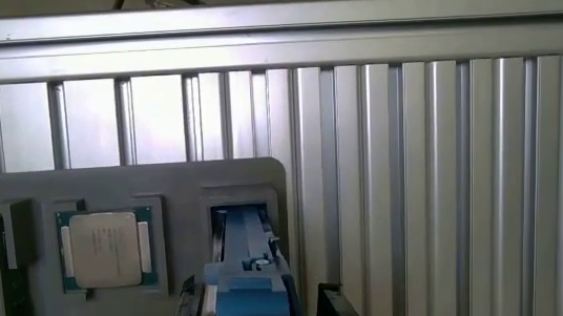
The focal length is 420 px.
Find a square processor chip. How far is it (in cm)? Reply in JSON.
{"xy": [107, 249], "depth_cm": 22.8}
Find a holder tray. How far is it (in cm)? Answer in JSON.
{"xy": [102, 188], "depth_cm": 23.8}
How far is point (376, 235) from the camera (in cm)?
24.9
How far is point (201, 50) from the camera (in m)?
0.24
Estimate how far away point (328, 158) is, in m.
0.25
